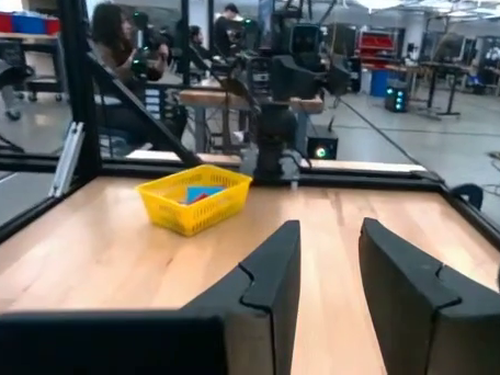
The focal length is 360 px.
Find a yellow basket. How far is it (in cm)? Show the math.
Position in the image: (175, 215)
Edges: (148, 216), (251, 181)
Span in pixels = sqrt((251 - 148)**2 + (216 - 181)**2) = 109 px
Actual span ~ 16.7 cm
Depth = focal length * actual span / span in pixels = 360 * 16.7 / 109 = 55.2 cm
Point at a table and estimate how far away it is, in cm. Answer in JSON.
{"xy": [60, 268], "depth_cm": 43.3}
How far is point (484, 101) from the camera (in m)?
5.997
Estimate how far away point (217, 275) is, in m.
0.441
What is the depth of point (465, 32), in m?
5.370
